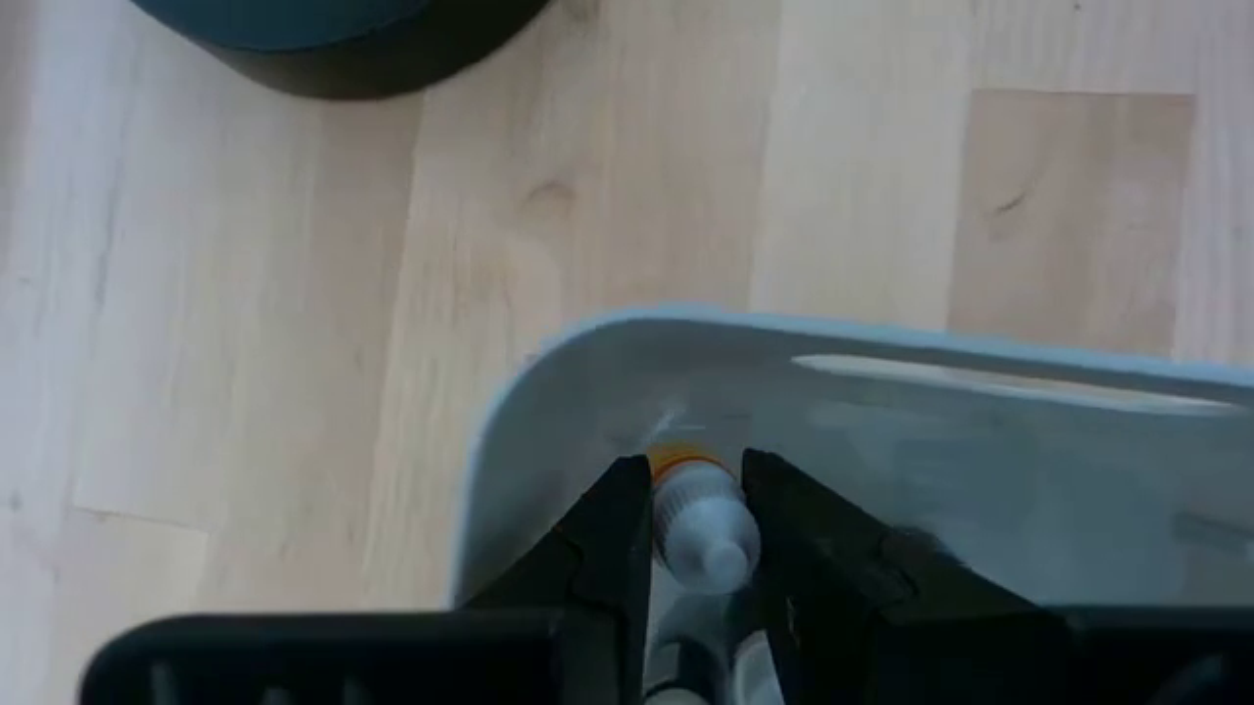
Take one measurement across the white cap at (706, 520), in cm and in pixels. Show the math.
Real size ≈ 2.0 cm
Opposite edges: (706, 457), (706, 594)
Size in pixels = 594 − 457 = 137 px
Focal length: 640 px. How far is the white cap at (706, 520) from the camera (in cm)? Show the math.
Depth = focal length × real size / size in pixels = 640 × 2.0 / 137 = 9.3 cm
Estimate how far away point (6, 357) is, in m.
0.19
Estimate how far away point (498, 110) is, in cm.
16.4
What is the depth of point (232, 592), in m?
0.17
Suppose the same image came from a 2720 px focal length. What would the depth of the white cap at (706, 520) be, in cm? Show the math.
Depth = focal length × real size / size in pixels = 2720 × 2.0 / 137 = 39.7 cm
